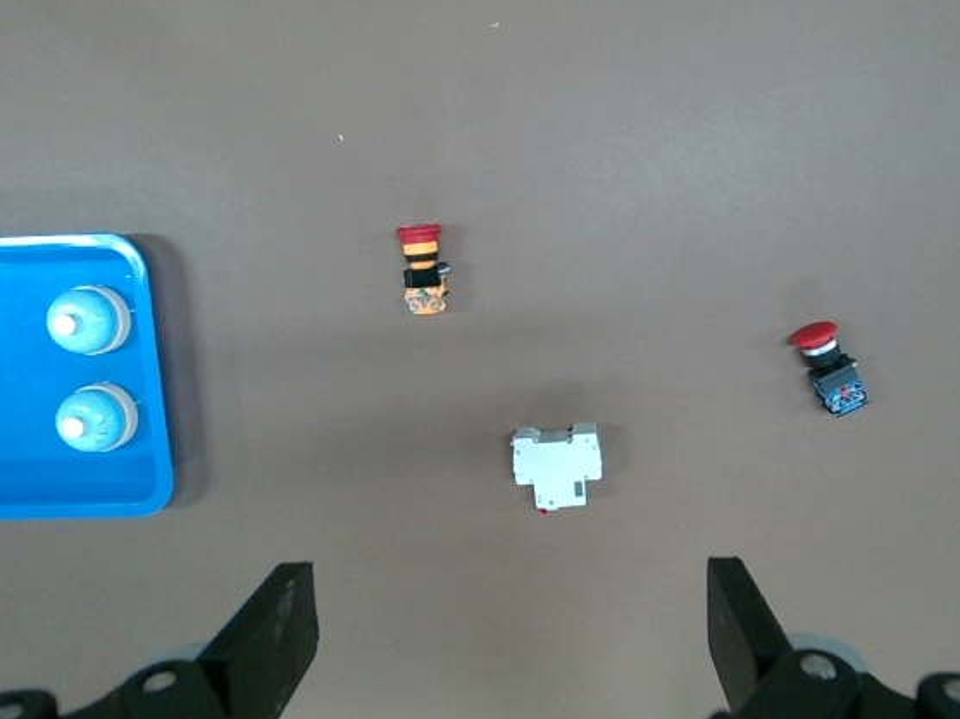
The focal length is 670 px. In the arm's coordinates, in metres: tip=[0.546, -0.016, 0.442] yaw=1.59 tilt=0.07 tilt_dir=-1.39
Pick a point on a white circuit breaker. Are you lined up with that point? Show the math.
White circuit breaker: at (557, 462)
Going straight down, the gripper lands at: (574, 331)
Error right in the picture ≈ -0.015 m
Error up in the picture ≈ -0.113 m
Picture right, in the arm's axes = (cos(yaw), sin(yaw)) = (cos(1.59), sin(1.59)) = (-0.019, 1.000)
Picture up, in the arm's axes = (-sin(yaw), cos(yaw)) = (-1.000, -0.019)
Move = error right × picture right + error up × picture up = -0.015 × (-0.019, 1.000) + (-0.113) × (-1.000, -0.019) = (0.113, -0.013) m
Target = tip + move = (0.546, -0.016) + (0.113, -0.013) = (0.659, -0.029) m
Distance to move = √(0.113² + (-0.013)²) = 0.114 m
Lined up (within 0.02 m)? 0.114 ≥ 0.02, so no
